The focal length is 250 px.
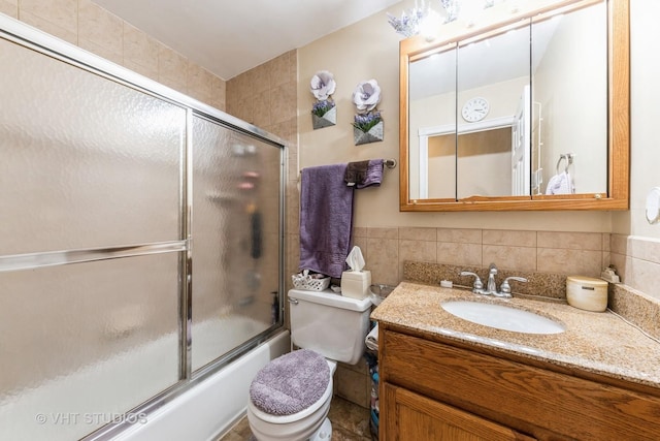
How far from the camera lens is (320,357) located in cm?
124

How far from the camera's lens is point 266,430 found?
3.06 ft

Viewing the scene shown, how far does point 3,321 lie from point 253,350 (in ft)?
3.41

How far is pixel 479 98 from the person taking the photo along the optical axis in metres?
1.13

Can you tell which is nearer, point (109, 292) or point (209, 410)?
point (109, 292)

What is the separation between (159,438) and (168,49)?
7.31 feet

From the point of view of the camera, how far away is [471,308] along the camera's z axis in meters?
1.05

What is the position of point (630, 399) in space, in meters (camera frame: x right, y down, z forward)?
(0.68, 0.41, 0.56)

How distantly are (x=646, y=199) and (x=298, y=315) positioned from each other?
148 cm

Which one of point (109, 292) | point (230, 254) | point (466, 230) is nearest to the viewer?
point (109, 292)

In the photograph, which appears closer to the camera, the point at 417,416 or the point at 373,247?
the point at 417,416

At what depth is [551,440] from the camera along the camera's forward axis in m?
0.64

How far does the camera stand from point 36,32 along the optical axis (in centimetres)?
75

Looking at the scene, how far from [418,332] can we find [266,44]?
1.94m

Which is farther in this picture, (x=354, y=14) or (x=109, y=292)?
(x=354, y=14)

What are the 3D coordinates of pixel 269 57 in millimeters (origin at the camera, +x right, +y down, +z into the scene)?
(-446, -1203, 1812)

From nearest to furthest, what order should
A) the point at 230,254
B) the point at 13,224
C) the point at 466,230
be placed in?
the point at 13,224
the point at 466,230
the point at 230,254

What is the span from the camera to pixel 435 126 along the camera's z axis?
1.23 meters

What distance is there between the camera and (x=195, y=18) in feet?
4.75

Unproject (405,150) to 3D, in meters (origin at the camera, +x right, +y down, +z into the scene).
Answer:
(0.40, -0.37, 1.28)

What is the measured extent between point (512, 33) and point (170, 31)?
190 centimetres

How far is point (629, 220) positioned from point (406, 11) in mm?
1373

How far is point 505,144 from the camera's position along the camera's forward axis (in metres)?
1.08
